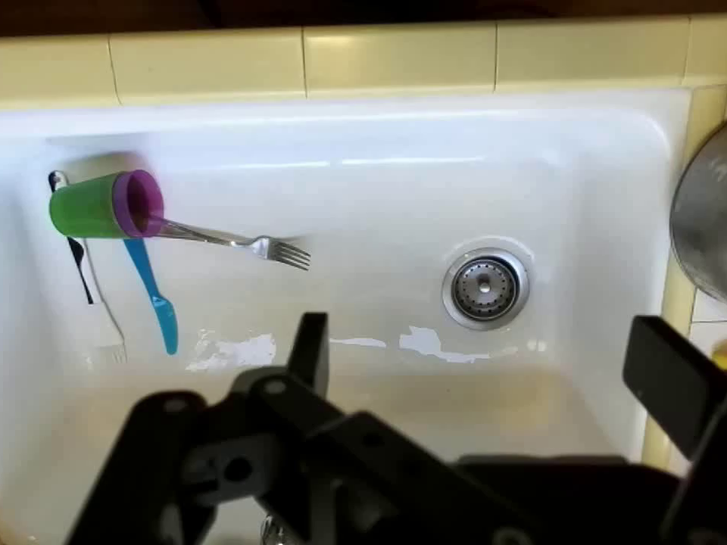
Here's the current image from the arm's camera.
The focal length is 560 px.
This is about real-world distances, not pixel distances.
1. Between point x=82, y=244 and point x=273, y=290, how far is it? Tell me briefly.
The distance from point x=273, y=290 to point x=82, y=244 is 23.4 centimeters.
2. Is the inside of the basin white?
Yes
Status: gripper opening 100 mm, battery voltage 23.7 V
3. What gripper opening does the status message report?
100 mm
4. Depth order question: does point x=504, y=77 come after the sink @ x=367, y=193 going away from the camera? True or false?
False
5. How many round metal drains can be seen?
One
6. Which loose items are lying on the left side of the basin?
Green and purple cups, a metal fork, a blue knife, a black-handled utensil and a white fork
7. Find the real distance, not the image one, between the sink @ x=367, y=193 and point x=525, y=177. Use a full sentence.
As the crow flies, the sink @ x=367, y=193 to point x=525, y=177 is 19.0 centimeters.
